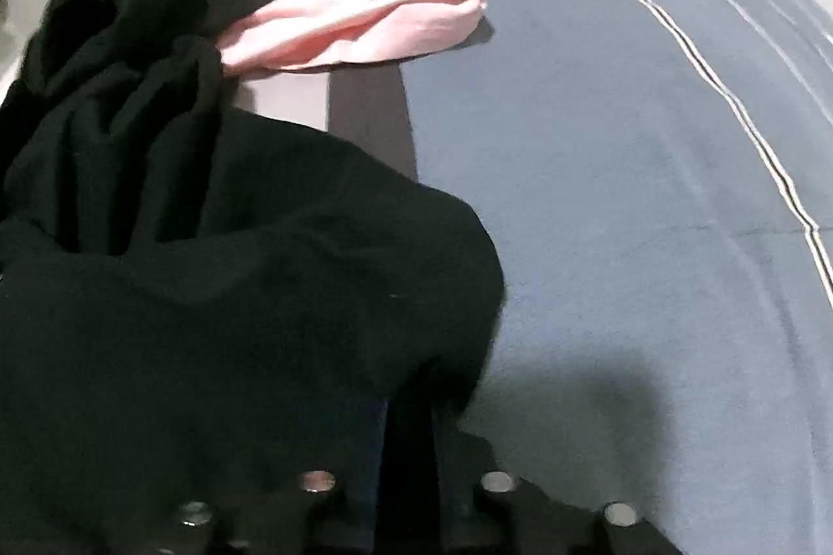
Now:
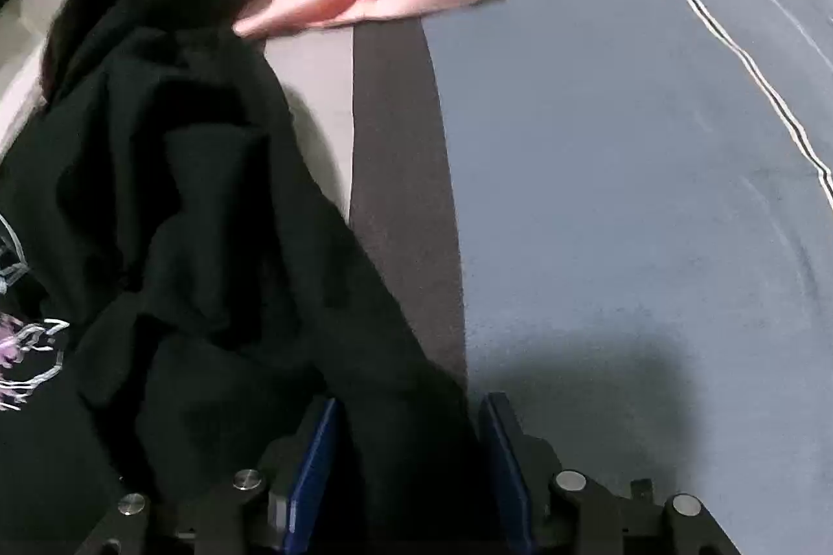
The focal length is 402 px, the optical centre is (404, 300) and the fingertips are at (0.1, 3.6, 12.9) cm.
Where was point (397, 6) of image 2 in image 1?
[376, 50]
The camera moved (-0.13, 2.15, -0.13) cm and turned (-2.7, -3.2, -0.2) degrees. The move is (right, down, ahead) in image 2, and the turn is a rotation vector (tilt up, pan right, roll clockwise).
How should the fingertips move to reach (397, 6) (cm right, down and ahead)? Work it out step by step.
In image 1: (376, 50)
Lens distortion: too large to triangulate
Depth: about 19.5 cm
Right of the camera: about -0.5 cm
Down from the camera: about -17.8 cm
From the fingertips = (right, down, depth) - fingertips = (-0.5, -17.8, 19.5) - (0.1, 3.6, 12.9) = (-0.6, -21.4, 6.6) cm
Between the fingers? no
